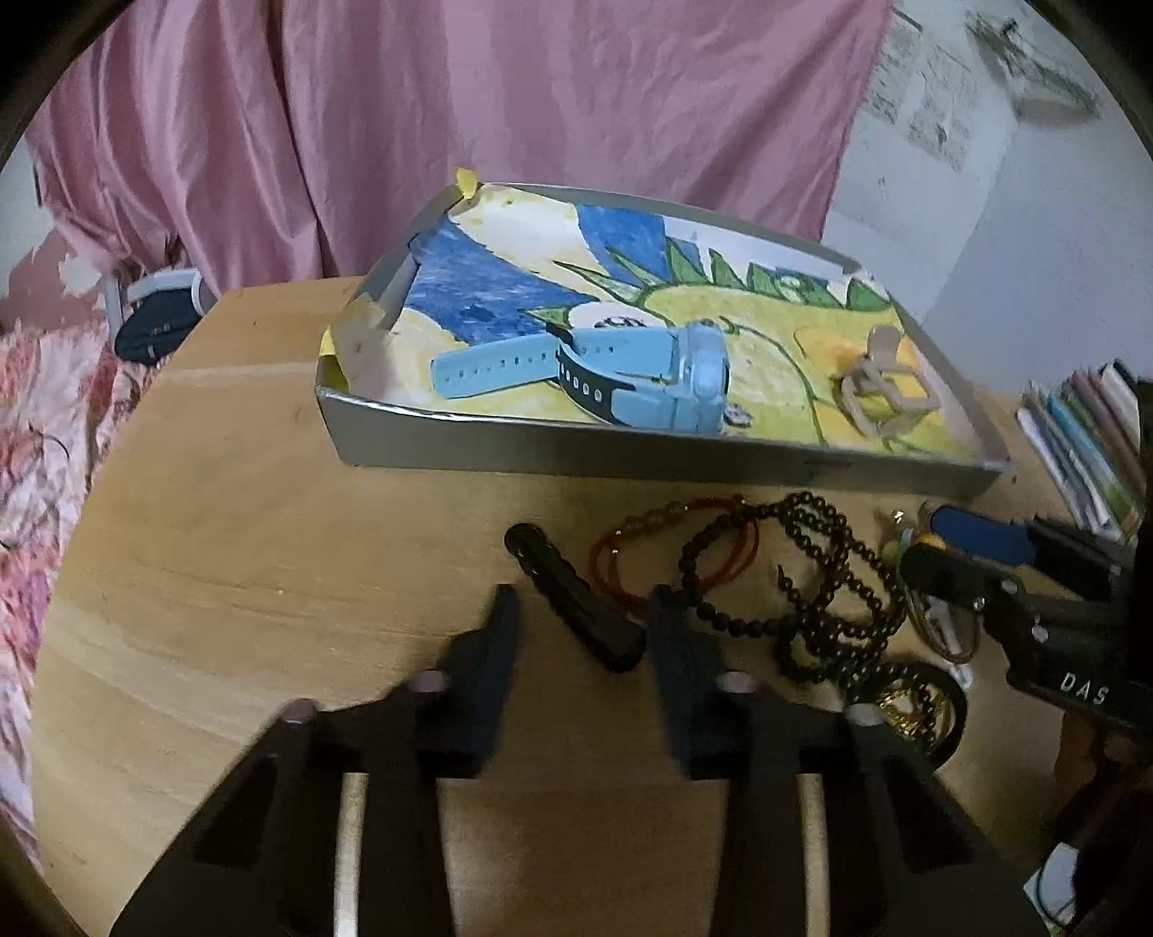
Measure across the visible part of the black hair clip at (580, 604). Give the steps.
Actual span: about 5.9 cm
Edge pixels: (506, 530), (638, 662)
Apparent span = sqrt((638 - 506)^2 + (662 - 530)^2) = 187 px
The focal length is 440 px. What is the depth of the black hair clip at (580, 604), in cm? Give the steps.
Depth = focal length * actual span / apparent span = 440 * 5.9 / 187 = 13.9 cm
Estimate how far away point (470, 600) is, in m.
0.13
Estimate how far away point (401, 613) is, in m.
0.12
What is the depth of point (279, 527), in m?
0.13
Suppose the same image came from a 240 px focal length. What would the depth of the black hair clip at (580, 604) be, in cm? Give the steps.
Depth = focal length * actual span / apparent span = 240 * 5.9 / 187 = 7.6 cm
